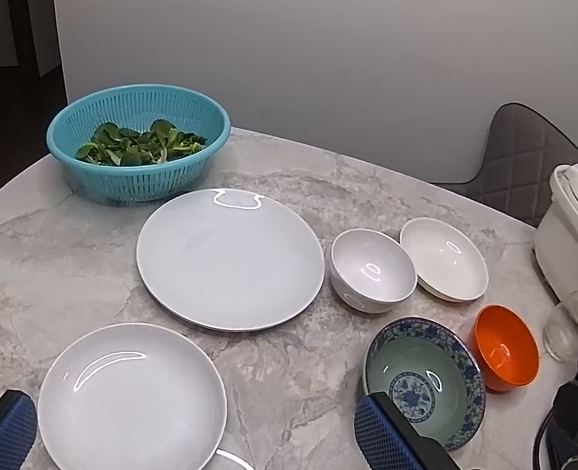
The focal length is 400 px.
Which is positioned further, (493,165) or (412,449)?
(493,165)

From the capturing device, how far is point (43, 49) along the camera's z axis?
2.169 meters

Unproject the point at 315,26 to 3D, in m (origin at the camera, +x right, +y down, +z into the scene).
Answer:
(0.093, -0.537, 0.935)

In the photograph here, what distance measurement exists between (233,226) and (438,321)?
11.91 inches

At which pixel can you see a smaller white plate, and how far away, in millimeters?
(133, 408), 331 millimeters

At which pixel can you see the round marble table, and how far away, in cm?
(13, 270), 40.5 cm

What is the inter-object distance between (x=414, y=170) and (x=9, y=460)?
1.233m

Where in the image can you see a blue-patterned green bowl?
[423,382]

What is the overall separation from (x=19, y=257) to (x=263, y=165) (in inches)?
15.69

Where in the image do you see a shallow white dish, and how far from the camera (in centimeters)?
(444, 258), 58.7 centimeters

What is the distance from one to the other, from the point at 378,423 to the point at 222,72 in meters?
1.096

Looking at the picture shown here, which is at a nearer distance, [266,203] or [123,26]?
[266,203]

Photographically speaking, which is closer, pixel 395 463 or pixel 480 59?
pixel 395 463

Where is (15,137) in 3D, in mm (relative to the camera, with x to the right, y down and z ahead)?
(-1435, -584, 1754)

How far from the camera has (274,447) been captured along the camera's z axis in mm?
340

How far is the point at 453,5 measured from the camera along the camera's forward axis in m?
0.834

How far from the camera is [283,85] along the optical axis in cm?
106.1

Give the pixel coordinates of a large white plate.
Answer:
(229, 258)

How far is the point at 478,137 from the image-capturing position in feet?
3.550

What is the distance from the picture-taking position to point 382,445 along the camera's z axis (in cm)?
9.5

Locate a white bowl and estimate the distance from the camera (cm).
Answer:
(373, 270), 51.6 cm

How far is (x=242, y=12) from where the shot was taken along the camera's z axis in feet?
3.037

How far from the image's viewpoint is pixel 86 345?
1.147 ft
